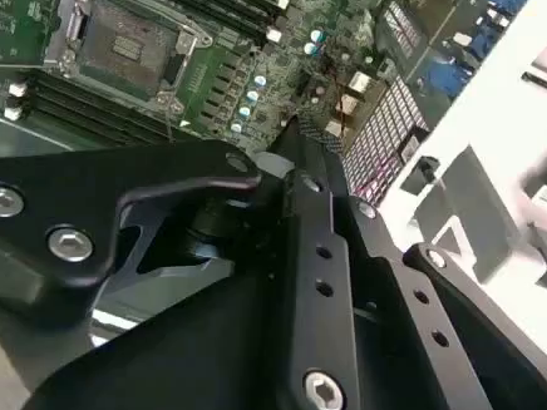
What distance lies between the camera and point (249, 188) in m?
0.11

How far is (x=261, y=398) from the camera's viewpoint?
2.66 inches

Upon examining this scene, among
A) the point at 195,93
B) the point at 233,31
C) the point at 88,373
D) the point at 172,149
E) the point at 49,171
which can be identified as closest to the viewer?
the point at 88,373

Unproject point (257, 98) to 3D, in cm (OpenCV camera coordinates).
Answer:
(-1.1, -7.6, 34.9)

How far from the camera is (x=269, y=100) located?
35.8cm

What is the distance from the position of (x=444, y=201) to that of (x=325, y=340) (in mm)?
345

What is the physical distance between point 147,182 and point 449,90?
0.17 meters

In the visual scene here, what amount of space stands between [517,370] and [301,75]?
277 mm

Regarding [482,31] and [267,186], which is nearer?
[267,186]

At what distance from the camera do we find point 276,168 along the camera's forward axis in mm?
138

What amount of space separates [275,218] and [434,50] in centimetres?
14.9

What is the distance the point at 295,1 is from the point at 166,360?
29.3 cm

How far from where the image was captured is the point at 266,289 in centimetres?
9.2

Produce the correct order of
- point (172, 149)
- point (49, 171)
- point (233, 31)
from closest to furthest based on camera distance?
point (49, 171) → point (172, 149) → point (233, 31)

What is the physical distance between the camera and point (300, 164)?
0.471ft

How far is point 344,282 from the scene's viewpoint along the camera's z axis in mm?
90

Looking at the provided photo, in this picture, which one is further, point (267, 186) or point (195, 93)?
point (195, 93)

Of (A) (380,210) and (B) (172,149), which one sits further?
(A) (380,210)

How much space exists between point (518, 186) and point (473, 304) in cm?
33.6

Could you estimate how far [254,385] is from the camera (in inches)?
2.85

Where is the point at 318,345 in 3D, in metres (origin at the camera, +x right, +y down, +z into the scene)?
(0.006, 0.020, 0.072)

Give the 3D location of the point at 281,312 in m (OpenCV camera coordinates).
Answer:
(0.001, 0.016, 0.077)

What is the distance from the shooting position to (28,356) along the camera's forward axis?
0.07 m
